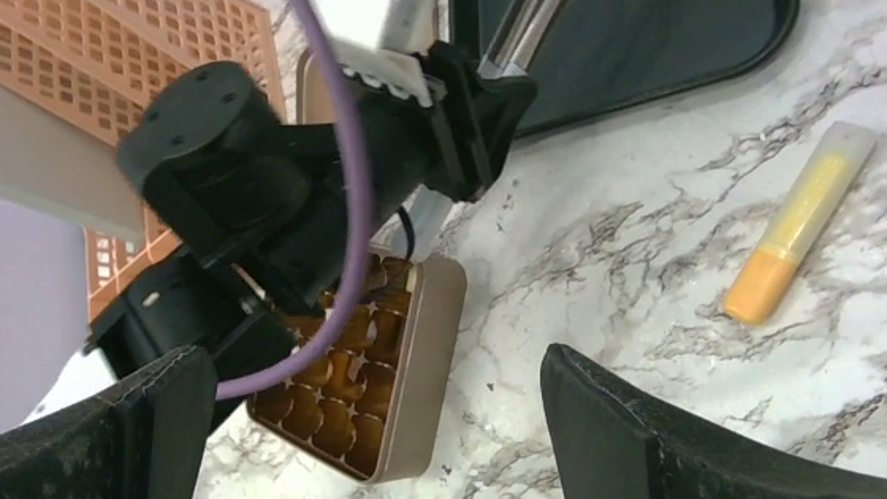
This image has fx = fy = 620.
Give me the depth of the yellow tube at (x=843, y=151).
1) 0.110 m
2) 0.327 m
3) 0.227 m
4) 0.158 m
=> 2) 0.327 m
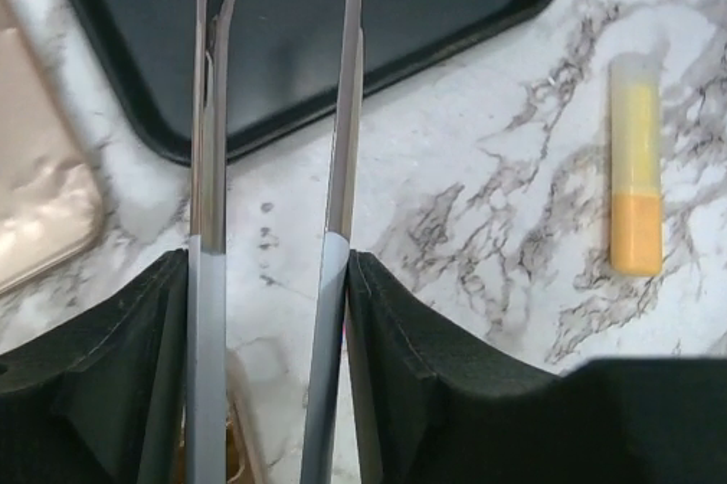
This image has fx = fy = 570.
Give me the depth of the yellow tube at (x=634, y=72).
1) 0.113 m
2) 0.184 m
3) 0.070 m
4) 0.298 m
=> 4) 0.298 m
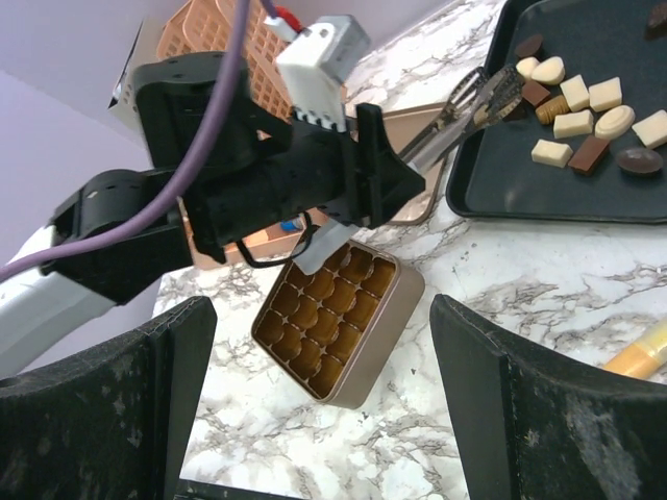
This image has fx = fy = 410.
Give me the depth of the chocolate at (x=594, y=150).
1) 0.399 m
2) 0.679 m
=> 1) 0.399 m
